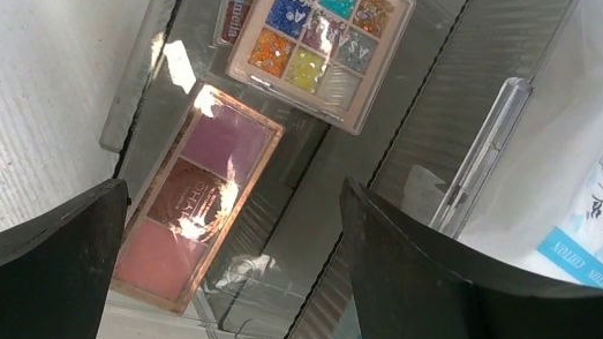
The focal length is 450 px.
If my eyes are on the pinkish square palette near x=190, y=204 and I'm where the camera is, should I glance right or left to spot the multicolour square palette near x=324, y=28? right
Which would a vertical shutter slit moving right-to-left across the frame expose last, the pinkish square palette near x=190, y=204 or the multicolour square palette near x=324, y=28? the pinkish square palette
